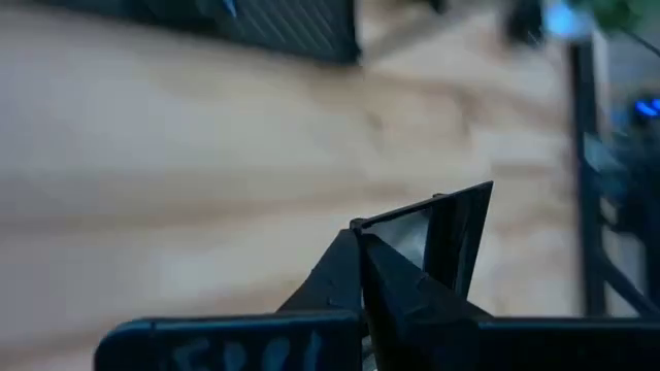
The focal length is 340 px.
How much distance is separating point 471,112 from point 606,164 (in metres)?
0.361

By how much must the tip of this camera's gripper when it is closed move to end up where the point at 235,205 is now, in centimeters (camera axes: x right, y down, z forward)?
(-7.9, -0.7, 12.6)

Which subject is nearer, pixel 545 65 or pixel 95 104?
pixel 95 104

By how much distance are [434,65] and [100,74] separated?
311 millimetres

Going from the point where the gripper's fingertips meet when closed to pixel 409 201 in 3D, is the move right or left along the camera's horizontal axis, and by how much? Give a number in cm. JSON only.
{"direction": "right", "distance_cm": 6.8}

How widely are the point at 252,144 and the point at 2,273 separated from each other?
5.97 inches

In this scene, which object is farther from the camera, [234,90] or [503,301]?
[503,301]

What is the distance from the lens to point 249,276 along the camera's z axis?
0.787 ft

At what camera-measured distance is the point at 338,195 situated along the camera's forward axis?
287mm

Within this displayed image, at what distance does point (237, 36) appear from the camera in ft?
0.767

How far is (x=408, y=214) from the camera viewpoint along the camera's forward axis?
115 mm

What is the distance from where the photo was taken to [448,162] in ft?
1.238

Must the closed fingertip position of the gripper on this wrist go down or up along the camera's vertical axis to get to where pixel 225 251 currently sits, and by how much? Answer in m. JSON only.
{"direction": "down", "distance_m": 0.025}

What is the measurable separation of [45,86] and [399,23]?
295 mm

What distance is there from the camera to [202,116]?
22.4cm

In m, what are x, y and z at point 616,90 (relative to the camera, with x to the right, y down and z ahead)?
(0.587, -0.204, 0.684)

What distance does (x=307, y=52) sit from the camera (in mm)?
266

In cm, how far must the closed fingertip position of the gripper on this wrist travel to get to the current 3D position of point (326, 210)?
17.1

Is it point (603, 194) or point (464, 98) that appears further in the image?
point (603, 194)

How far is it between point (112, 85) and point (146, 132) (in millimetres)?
32

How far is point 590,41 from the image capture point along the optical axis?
606mm

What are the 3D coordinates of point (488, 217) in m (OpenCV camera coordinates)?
(0.198, 0.037, 0.423)

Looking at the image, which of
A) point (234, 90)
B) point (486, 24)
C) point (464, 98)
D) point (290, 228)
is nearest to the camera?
point (234, 90)

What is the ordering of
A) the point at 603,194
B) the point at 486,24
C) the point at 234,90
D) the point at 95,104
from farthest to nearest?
1. the point at 603,194
2. the point at 486,24
3. the point at 234,90
4. the point at 95,104

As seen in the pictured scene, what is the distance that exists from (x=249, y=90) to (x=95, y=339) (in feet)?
0.598

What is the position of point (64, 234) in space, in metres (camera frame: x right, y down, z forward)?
(-0.146, 0.025, 0.180)

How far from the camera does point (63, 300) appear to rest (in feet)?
0.589
